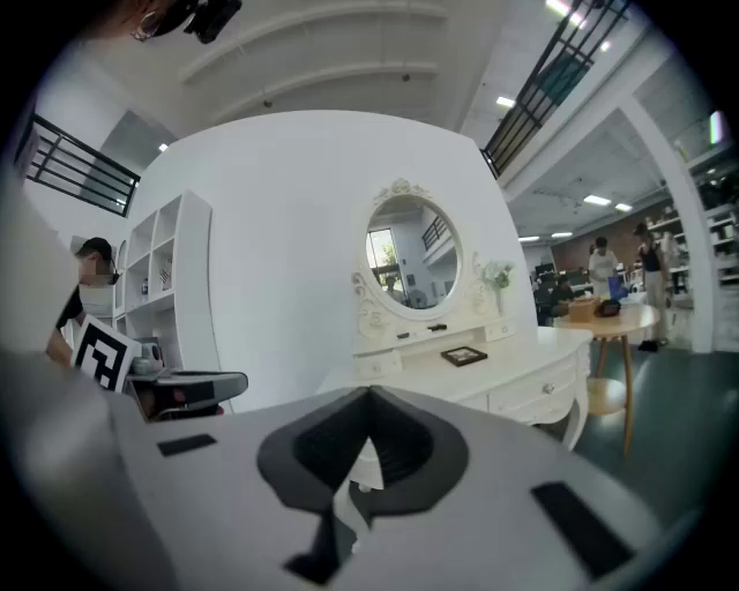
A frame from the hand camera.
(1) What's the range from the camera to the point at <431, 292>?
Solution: 32.0 in
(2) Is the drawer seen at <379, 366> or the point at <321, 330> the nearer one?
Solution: the drawer seen at <379, 366>
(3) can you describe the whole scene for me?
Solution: it's a fisheye view of a big indoor space with white walls, a white vanity and a white shelf unit. a person in a dark cap is on the left, and more people are standing around in the background on the right. the gripper fills the bottom of the picture.
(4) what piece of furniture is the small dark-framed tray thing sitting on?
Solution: the white dressing table
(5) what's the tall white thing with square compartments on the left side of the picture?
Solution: it's a white shelf unit with open cubbies.
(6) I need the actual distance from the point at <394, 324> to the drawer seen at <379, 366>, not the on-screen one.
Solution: 9.5 in
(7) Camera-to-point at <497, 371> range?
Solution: 15.3 in
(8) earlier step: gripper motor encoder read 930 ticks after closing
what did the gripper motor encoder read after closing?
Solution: 930 ticks
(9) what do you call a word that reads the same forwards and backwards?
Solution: a palindrome
